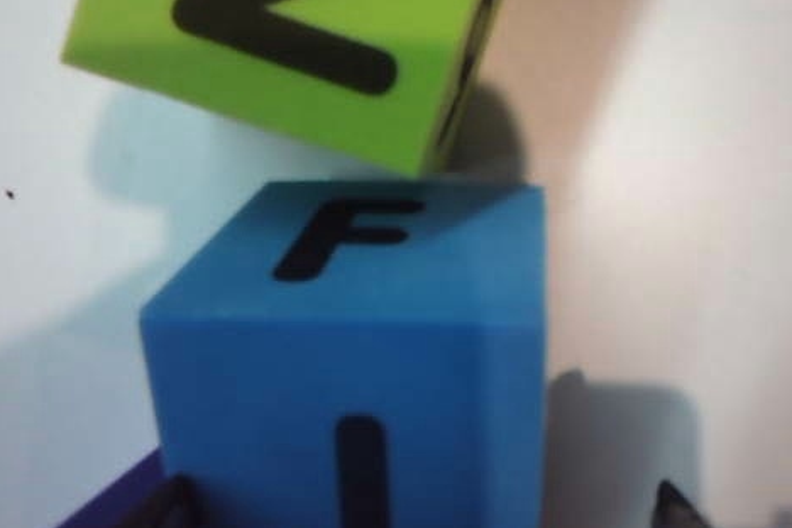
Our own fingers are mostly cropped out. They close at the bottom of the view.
Please report the distance between the lens and the blue block at <347, 347>.
Options: 9.8 centimeters | 16.4 centimeters
9.8 centimeters
how far left-right is the blue block at <347, 347> relative to the hand
Left: 1.0 centimeters
